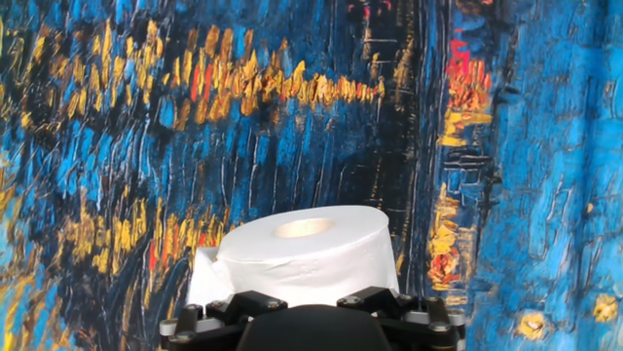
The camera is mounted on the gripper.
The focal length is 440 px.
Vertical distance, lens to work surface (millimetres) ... 359
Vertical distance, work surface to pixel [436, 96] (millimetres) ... 0
